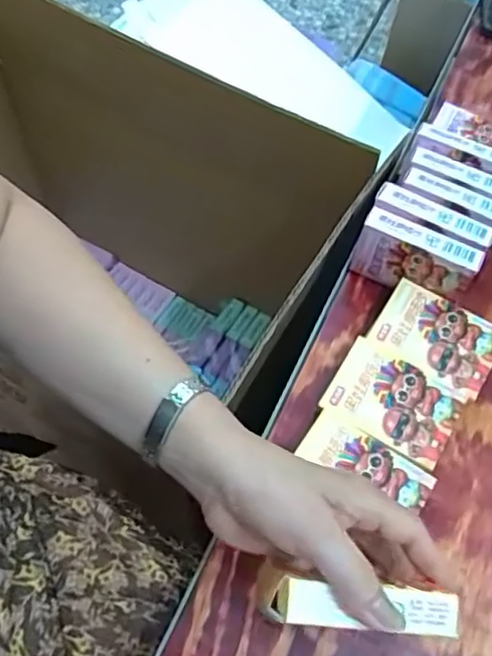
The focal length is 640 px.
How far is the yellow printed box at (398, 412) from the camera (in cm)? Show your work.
Edge pixels: (338, 368), (450, 435)
Actual span ~ 9.8 cm
Span in pixels = sqrt((450 - 338)**2 + (435 - 368)**2) = 131 px
Distance from the camera = focal length * actual span / span in pixels = 640 * 9.8 / 131 = 47.9 cm
